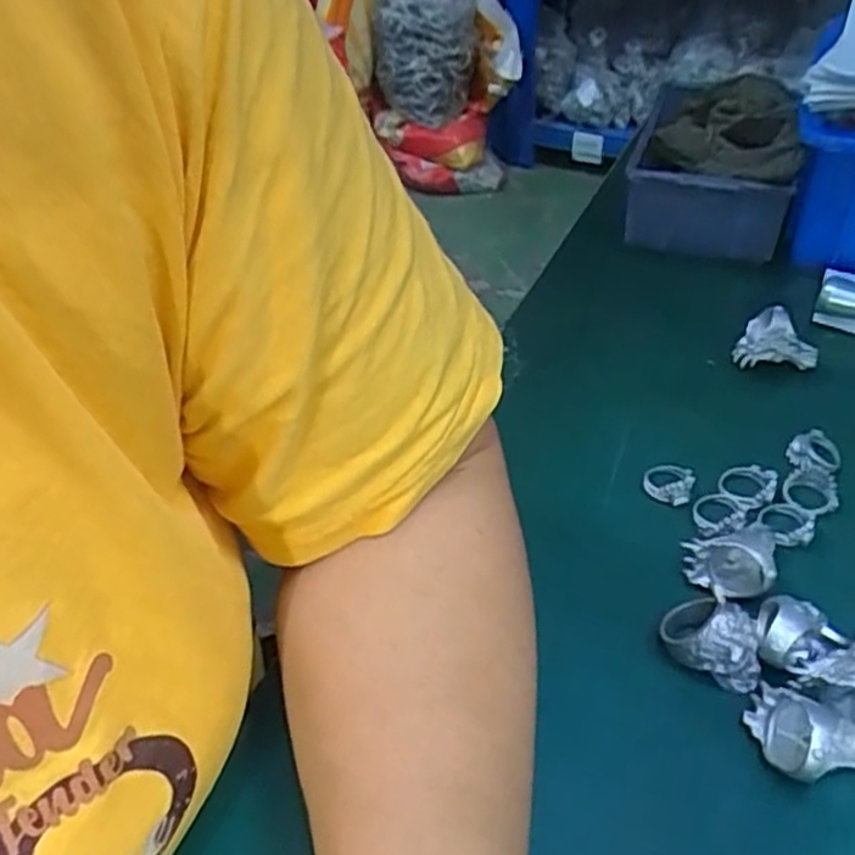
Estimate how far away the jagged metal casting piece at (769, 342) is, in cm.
40.4
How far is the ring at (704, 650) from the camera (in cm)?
28.8
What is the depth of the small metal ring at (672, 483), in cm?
35.6
